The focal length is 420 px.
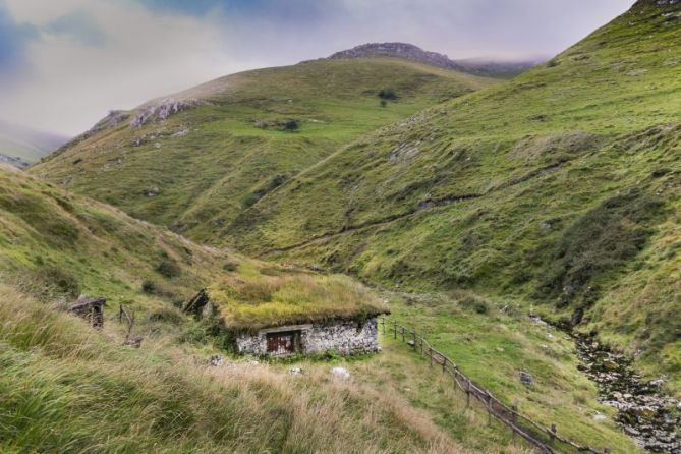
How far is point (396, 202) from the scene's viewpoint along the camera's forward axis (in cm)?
6366

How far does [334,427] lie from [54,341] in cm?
444

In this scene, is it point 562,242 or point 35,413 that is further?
point 562,242

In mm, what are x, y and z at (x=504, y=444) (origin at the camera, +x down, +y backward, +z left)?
(7082, -13570, -5341)

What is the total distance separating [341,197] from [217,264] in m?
34.8

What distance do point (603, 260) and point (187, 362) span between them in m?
31.4

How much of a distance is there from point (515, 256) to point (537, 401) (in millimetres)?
22068

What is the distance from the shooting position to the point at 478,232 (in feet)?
144

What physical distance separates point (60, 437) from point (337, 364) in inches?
632

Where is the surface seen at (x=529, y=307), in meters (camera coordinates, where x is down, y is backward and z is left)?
(6.21, -31.97, -14.54)

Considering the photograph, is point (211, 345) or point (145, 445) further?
point (211, 345)

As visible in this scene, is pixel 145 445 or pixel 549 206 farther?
pixel 549 206

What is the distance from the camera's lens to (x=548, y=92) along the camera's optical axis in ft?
237

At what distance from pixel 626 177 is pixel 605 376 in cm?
2417

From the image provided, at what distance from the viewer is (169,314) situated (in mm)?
21266

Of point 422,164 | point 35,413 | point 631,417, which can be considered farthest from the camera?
point 422,164

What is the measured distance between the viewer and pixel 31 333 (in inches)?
226

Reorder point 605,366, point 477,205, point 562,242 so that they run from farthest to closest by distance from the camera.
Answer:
1. point 477,205
2. point 562,242
3. point 605,366

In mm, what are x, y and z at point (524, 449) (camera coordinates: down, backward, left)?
(7094, -13281, -5876)

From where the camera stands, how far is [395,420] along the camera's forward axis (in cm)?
954

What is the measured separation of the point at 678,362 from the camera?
19.4m

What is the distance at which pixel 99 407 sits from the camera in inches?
185

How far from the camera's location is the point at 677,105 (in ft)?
154
